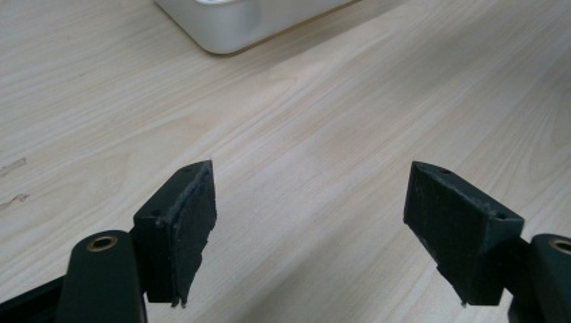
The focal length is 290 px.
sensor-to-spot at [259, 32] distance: 9.3 inches.
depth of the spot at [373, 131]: 8.1 inches.
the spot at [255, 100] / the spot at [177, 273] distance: 6.6 inches.
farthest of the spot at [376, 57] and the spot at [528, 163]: The spot at [376, 57].
